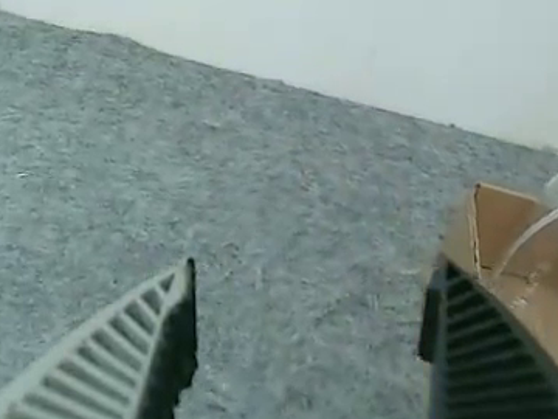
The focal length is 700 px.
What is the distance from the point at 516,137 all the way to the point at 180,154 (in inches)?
9.83

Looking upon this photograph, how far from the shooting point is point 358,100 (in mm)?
487

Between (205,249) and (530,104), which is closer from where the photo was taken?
(205,249)

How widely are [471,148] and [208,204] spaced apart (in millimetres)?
204

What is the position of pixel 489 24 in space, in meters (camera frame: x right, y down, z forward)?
(0.134, -0.118, 0.441)

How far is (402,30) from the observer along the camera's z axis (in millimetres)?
449

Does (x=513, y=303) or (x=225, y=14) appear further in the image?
(x=225, y=14)

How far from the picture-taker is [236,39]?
1.512 feet

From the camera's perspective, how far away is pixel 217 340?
0.311 meters

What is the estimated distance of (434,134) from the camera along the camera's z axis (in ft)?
1.570

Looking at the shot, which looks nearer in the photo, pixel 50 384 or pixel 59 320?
pixel 50 384

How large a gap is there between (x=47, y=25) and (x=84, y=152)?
0.129 m

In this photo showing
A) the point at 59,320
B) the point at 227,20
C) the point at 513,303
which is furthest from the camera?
the point at 227,20

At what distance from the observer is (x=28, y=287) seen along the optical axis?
30.5 centimetres

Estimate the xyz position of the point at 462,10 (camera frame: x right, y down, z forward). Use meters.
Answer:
(0.116, -0.126, 0.436)

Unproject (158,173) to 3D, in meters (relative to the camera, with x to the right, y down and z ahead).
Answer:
(-0.065, -0.020, 0.379)

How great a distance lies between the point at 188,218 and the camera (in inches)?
14.21

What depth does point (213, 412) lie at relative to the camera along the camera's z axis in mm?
286

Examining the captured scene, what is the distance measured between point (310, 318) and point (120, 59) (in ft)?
0.714

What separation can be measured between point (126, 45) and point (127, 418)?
1.315 ft

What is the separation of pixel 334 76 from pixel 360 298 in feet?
0.604

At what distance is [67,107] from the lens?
398mm

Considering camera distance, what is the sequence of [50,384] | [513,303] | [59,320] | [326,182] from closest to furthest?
[50,384] → [59,320] → [513,303] → [326,182]
